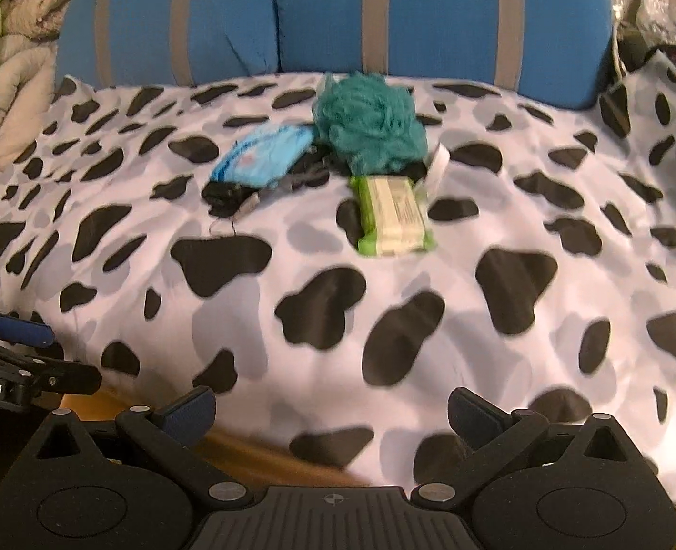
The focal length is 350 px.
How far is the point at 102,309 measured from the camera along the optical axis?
29.4 centimetres

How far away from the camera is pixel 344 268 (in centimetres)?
28.9

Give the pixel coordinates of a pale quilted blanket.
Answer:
(19, 96)

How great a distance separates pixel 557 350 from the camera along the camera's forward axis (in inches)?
8.93

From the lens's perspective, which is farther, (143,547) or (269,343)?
(269,343)

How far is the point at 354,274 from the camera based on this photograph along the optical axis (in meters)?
0.28

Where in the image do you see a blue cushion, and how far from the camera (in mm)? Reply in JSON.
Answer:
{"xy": [318, 24], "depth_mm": 512}

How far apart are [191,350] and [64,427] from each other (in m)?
0.21

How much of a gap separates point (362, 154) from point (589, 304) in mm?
256

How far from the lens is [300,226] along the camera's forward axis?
333 mm

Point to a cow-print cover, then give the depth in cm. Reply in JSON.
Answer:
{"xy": [318, 316], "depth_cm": 26.6}

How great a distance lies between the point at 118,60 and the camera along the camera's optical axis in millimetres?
570

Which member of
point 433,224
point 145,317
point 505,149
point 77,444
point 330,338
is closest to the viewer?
point 77,444

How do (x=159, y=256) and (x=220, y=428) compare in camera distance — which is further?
(x=159, y=256)

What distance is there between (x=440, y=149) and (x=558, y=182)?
0.471ft

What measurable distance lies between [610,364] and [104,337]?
0.44 metres

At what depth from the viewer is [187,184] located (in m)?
0.40

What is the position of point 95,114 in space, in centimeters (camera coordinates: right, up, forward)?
(-54.4, 38.0, 61.7)

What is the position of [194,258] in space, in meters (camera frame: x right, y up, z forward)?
(-0.133, 0.017, 0.315)

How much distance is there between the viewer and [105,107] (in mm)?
624
